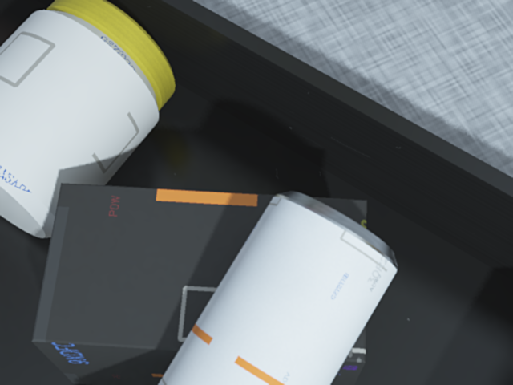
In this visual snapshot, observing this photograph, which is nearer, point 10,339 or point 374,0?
point 10,339

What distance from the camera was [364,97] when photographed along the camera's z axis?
36.7 cm

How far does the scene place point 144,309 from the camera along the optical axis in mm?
319

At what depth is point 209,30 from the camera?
0.39m

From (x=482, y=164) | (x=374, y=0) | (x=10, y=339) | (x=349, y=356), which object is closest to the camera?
(x=349, y=356)

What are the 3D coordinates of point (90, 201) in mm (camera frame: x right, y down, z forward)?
(-69, 4, 339)

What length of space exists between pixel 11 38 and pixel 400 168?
0.19 meters

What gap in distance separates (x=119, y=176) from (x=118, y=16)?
89 mm

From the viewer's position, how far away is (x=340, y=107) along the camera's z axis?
0.37 meters

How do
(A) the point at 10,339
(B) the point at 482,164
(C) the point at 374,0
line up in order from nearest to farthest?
1. (B) the point at 482,164
2. (A) the point at 10,339
3. (C) the point at 374,0

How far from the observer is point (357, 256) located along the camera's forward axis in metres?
0.28

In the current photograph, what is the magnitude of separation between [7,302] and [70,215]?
0.09m

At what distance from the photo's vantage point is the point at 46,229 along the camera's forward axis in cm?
37.7

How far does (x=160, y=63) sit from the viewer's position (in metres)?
0.39

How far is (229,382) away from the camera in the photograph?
27.2 cm

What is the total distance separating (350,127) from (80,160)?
0.12 metres

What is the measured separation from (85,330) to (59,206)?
55mm

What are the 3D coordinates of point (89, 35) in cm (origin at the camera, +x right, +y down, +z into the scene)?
(-7.7, -7.2, 37.3)

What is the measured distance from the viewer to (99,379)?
37.2 cm

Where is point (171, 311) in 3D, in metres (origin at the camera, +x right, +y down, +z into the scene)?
(-0.033, 0.047, 0.318)

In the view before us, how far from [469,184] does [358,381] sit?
4.20 inches

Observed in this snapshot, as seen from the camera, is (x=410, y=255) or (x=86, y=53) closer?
(x=86, y=53)
